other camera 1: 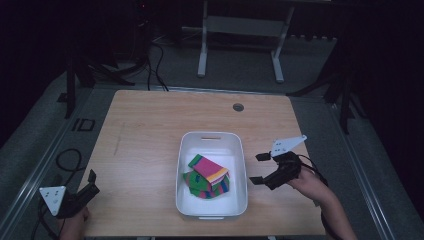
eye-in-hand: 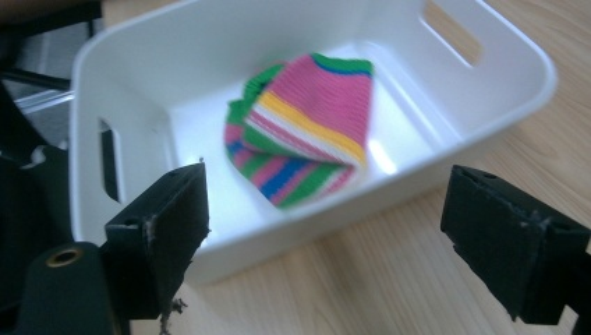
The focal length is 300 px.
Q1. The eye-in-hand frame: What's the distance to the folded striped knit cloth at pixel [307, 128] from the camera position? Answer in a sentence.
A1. In camera coordinates, the folded striped knit cloth at pixel [307, 128] has a depth of 24.3 centimeters.

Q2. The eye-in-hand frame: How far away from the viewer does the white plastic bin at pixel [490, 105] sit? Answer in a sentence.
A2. Along the camera's viewing axis, the white plastic bin at pixel [490, 105] is 23.4 centimeters out.

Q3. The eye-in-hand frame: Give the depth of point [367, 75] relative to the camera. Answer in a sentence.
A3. Seen from the camera, point [367, 75] lies at a depth of 28.7 centimeters.

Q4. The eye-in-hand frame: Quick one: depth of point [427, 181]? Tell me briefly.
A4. The camera sees point [427, 181] at a depth of 21.5 centimeters.

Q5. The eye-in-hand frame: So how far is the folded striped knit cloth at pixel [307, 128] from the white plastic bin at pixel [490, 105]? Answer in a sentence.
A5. distance from the folded striped knit cloth at pixel [307, 128] to the white plastic bin at pixel [490, 105] is roughly 14.3 centimeters

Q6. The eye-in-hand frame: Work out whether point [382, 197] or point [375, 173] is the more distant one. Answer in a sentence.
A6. Looking at point [382, 197] and point [375, 173], the one further back is point [375, 173].

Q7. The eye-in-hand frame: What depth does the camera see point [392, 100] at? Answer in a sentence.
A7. Seen from the camera, point [392, 100] lies at a depth of 28.8 centimeters.

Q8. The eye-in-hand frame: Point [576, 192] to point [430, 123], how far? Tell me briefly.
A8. The estimated distance from point [430, 123] to point [576, 192] is 11.7 centimeters.

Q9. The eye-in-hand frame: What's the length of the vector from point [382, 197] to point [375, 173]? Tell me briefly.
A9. Point [382, 197] and point [375, 173] sit about 5.4 centimeters from each other.

